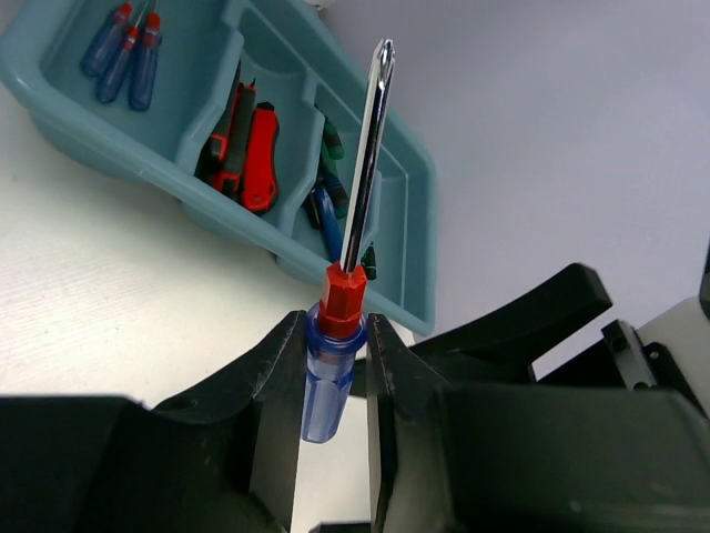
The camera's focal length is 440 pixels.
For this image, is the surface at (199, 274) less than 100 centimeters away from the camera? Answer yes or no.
Yes.
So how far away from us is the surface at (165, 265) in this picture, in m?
0.38 meters.
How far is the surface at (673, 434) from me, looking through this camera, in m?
0.03 meters.
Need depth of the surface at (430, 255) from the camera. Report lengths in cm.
62 centimeters.
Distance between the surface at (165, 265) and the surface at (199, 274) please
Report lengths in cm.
3 centimeters.
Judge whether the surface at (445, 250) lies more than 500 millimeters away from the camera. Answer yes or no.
Yes.
